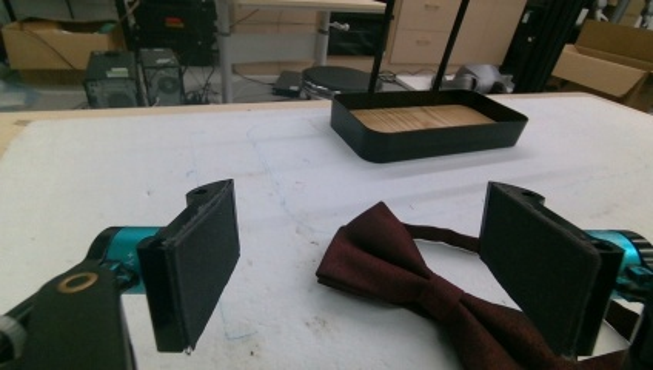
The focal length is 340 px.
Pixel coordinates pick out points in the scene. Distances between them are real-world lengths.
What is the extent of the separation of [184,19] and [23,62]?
0.98 meters

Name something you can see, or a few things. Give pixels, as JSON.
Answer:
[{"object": "wooden floor", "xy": [430, 122]}, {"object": "bow tie", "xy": [416, 281]}]

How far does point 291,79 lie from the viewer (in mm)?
2411

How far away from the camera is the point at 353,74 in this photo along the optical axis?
131.9 cm

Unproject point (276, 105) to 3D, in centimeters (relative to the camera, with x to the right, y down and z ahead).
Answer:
(-5.8, -9.2, 38.6)

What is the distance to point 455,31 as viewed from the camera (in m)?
0.37

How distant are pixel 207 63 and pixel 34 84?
1067 millimetres

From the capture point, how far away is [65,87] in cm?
191.3

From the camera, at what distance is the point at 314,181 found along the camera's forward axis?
265 millimetres

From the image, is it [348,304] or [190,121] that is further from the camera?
[190,121]

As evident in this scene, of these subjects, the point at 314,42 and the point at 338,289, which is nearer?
the point at 338,289

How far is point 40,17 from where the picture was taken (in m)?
2.09

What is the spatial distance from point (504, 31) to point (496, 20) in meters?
0.16

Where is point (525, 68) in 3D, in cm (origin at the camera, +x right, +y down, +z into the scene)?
(79.2, -46.3, 132.0)

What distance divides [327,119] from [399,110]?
87mm

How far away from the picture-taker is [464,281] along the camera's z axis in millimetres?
195

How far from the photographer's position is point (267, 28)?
7.723 feet

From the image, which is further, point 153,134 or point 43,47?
point 43,47
